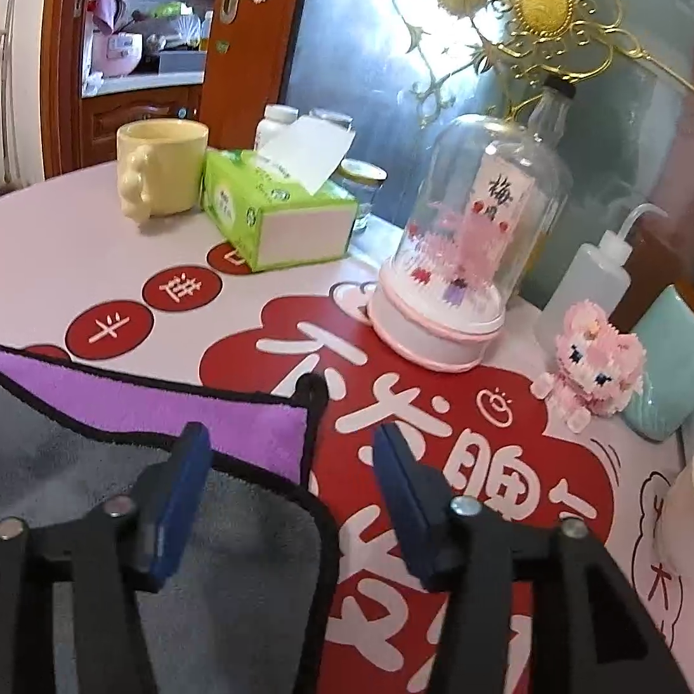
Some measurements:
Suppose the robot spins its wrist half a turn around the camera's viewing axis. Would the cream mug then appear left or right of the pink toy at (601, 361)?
Right
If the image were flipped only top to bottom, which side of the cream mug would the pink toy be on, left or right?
Right
